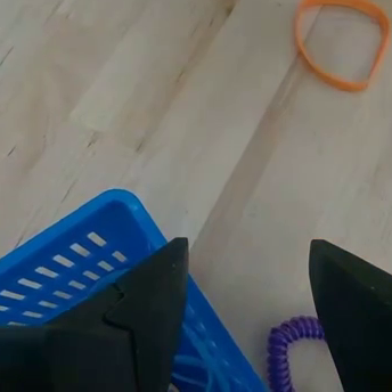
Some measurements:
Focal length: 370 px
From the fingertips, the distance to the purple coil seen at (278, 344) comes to 0.075 metres.
